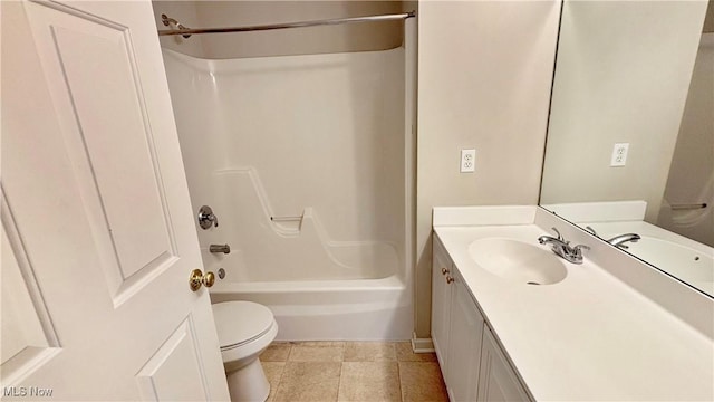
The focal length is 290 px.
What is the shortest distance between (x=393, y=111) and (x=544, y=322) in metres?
1.64

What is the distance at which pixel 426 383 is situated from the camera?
1498 millimetres

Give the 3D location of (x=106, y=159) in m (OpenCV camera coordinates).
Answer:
(-0.47, -0.08, 0.55)

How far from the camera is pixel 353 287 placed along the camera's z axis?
1.68 m

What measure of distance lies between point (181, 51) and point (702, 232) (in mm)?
2527

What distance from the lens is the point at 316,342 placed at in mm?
1795

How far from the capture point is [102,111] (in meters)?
0.54

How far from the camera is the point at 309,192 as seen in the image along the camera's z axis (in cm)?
226

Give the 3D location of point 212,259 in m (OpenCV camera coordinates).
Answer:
(-0.95, 0.38, 1.90)

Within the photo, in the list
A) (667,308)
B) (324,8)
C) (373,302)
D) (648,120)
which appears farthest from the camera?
(324,8)

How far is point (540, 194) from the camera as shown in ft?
4.83

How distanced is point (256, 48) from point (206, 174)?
97 centimetres

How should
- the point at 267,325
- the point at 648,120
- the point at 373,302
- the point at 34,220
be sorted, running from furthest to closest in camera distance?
the point at 373,302 > the point at 267,325 > the point at 648,120 > the point at 34,220

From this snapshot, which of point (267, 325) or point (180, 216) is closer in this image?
point (180, 216)

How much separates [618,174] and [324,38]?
1.88 meters

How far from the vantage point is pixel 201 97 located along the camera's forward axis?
6.44 feet

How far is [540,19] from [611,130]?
1.93ft

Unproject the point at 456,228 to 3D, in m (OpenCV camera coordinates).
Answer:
(0.51, 0.14, 1.48)

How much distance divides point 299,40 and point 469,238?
177cm

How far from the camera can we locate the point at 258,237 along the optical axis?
2.21m

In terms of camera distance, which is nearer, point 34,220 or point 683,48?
point 34,220

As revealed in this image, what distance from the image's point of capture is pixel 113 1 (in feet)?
1.90

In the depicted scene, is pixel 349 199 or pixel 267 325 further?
pixel 349 199
